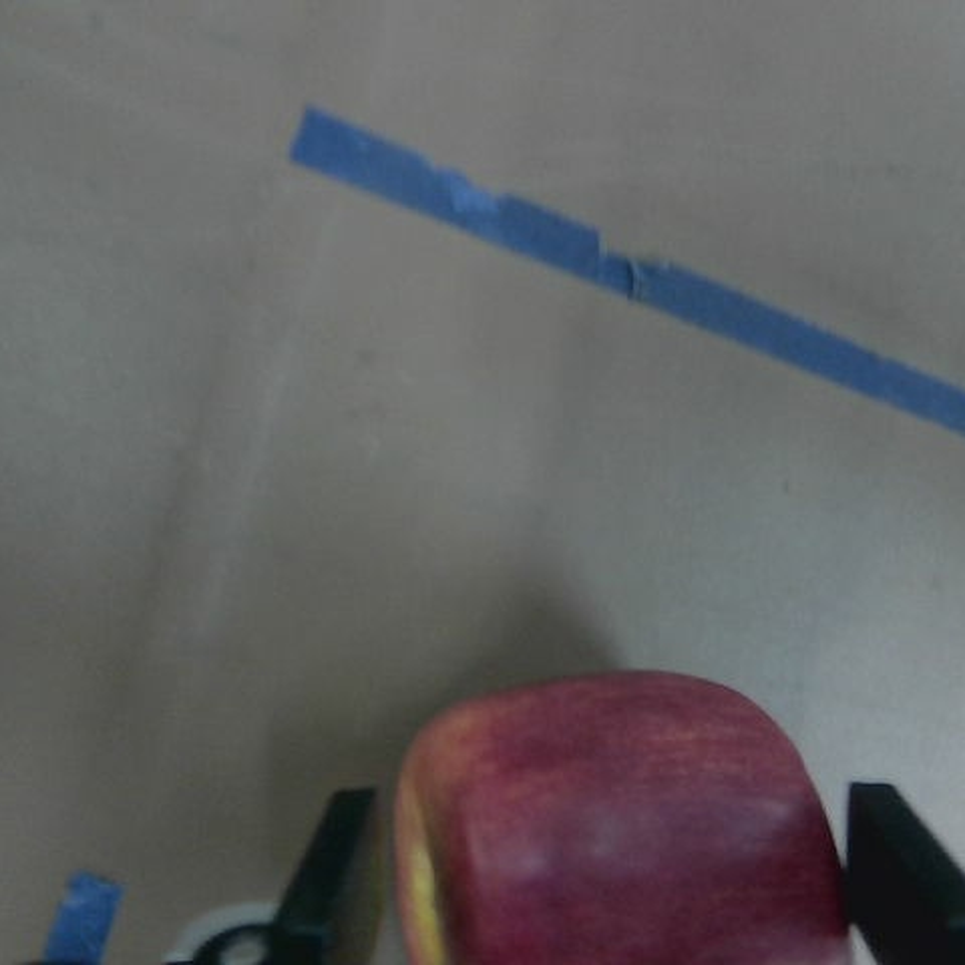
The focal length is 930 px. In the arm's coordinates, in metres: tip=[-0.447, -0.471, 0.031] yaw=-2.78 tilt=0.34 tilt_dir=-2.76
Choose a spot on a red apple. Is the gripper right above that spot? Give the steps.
Red apple: at (626, 819)
Spot straight below the gripper: (608, 820)
Offset right in the image ≈ -0.007 m
Offset up in the image ≈ 0.012 m
Image right, in the arm's axes = (cos(yaw), sin(yaw)) = (cos(-2.78), sin(-2.78)) = (-0.935, -0.354)
Image up, in the arm's axes = (-sin(yaw), cos(yaw)) = (0.354, -0.935)
Move = offset right × image right + offset up × image up = -0.007 × (-0.935, -0.354) + 0.012 × (0.354, -0.935) = (0.011, -0.009) m
Goal = tip + move = (-0.447, -0.471) + (0.011, -0.009) = (-0.436, -0.480) m
Distance to move = √(0.011² + (-0.009)²) = 0.014 m
Lined up (within 0.02 m)? 0.014 < 0.02, so yes
